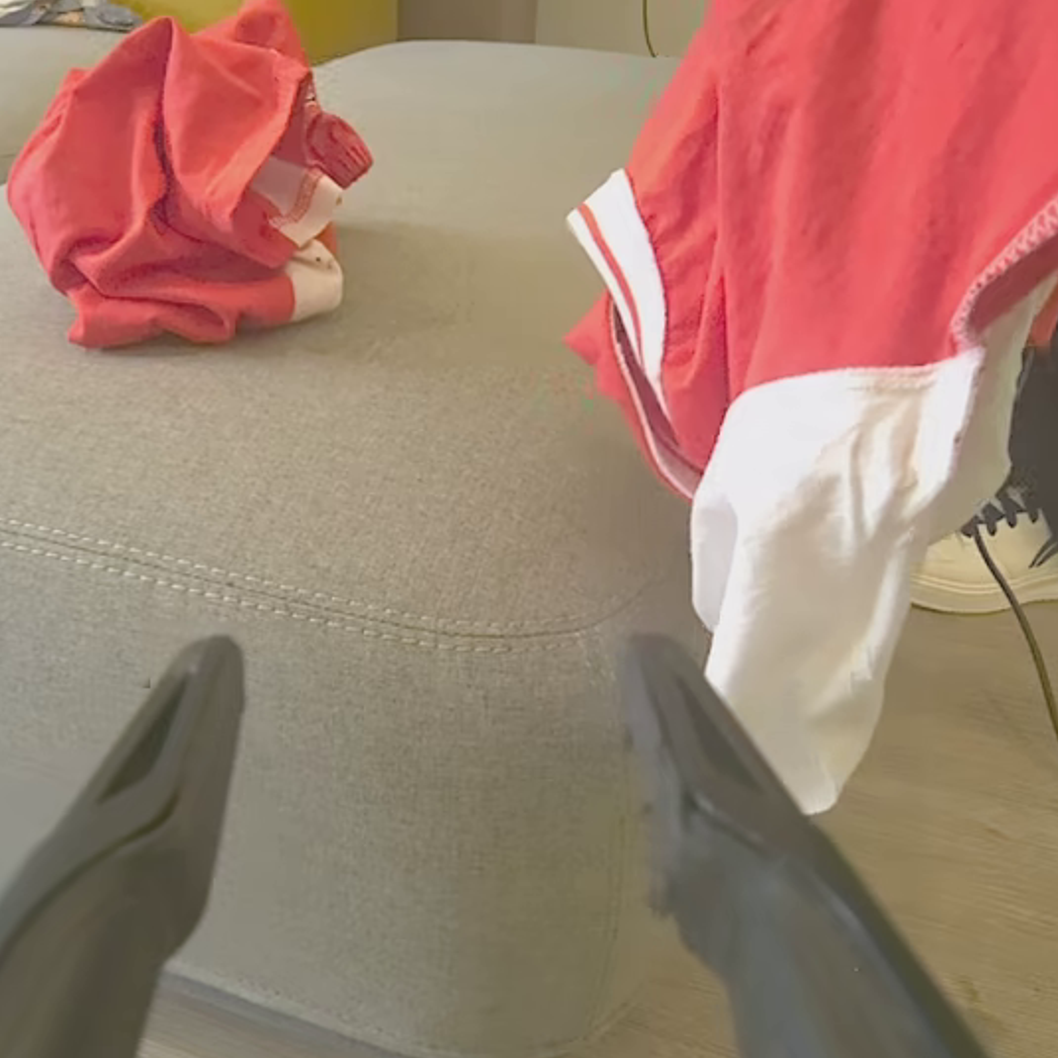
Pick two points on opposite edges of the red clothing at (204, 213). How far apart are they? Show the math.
True span ~ 12.3 cm
Endpoints: (125, 38), (255, 325)
Span in pixels = sqrt((255 - 125)**2 + (325 - 38)**2) = 315 px
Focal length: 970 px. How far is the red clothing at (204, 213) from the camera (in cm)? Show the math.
Distance from the camera = focal length * true span / span in pixels = 970 * 12.3 / 315 = 37.9 cm
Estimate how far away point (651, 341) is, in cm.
27.9
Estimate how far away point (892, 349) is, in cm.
20.9
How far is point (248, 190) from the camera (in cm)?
40.6
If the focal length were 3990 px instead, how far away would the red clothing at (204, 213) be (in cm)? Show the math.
Distance from the camera = focal length * true span / span in pixels = 3990 * 12.3 / 315 = 155.8 cm
